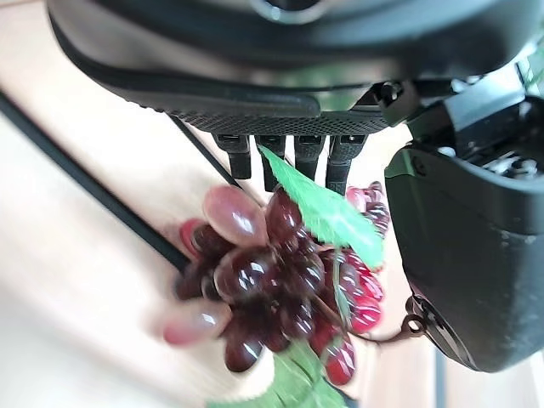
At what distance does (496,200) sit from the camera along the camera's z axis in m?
0.049

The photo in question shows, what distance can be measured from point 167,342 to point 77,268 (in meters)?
0.055

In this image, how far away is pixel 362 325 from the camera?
6.34 inches

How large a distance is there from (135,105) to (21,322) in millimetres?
127

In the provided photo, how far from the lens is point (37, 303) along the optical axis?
0.347 feet

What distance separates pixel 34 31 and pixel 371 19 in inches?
7.17

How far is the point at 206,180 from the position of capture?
0.184 metres

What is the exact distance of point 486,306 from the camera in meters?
0.060

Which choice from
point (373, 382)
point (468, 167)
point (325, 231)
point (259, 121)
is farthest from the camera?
point (373, 382)

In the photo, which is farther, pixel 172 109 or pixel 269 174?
pixel 269 174

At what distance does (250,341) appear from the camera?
116mm

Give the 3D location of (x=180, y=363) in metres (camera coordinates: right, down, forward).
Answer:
(-0.057, 0.081, 0.139)

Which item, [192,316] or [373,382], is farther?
[373,382]

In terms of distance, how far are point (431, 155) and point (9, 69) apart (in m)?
0.185

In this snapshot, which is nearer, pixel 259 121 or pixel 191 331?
pixel 259 121

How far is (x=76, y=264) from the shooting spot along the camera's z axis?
0.389 ft

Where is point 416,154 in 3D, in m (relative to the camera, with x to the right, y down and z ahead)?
(0.032, -0.014, 0.062)

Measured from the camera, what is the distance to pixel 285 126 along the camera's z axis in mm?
83

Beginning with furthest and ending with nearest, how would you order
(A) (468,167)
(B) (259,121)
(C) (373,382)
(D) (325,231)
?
(C) (373,382) > (D) (325,231) > (B) (259,121) > (A) (468,167)

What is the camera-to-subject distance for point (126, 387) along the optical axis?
0.391ft

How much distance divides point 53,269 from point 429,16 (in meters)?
0.154

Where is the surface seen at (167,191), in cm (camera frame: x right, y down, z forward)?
(-7.3, -1.3, 16.1)

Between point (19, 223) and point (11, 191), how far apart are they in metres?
0.015
